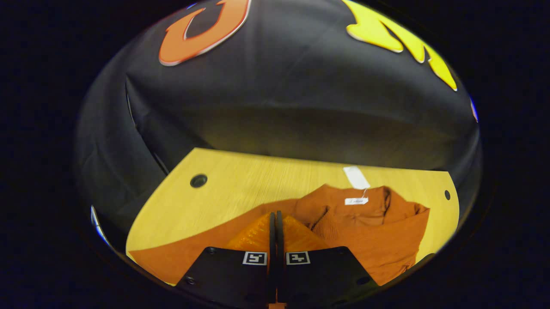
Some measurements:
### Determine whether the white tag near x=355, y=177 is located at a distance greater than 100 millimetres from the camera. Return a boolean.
true

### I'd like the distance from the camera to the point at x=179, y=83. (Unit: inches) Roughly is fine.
9 inches

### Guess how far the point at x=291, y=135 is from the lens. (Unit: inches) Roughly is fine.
12 inches

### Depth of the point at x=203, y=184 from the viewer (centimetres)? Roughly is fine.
32 centimetres

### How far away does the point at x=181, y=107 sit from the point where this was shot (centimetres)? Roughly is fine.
28 centimetres

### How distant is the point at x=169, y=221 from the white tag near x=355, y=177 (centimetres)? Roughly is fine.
49 centimetres

